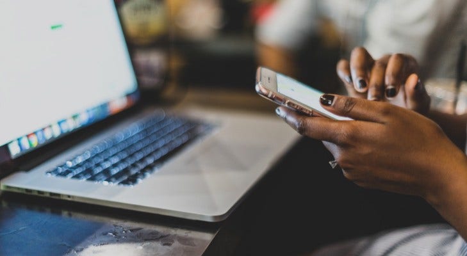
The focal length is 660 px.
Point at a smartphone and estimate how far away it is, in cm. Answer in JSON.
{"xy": [291, 93], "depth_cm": 62.3}
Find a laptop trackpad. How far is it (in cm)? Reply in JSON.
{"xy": [227, 155], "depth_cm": 73.5}
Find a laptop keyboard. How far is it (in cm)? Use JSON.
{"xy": [131, 151], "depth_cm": 73.7}
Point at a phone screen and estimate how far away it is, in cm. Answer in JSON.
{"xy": [303, 95], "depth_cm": 64.4}
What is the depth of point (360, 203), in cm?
97.5
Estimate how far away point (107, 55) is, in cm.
78.6
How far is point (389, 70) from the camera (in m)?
0.690
